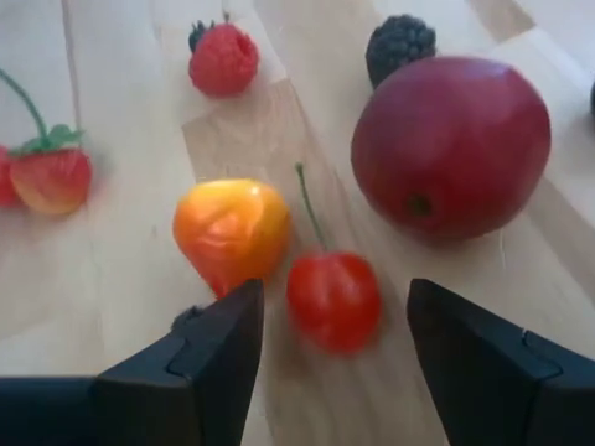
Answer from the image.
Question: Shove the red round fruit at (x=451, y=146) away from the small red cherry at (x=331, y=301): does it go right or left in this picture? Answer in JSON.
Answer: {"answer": "right"}

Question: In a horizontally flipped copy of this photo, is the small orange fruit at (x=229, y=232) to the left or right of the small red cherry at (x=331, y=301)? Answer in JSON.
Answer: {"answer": "right"}

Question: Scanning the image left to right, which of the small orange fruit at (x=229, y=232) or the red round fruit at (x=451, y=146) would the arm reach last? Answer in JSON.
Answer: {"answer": "the red round fruit"}

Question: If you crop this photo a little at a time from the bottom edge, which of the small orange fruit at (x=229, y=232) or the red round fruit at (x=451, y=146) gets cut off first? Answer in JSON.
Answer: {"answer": "the small orange fruit"}

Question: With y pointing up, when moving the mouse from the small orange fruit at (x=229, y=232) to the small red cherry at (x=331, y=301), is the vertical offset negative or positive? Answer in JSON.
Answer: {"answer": "negative"}

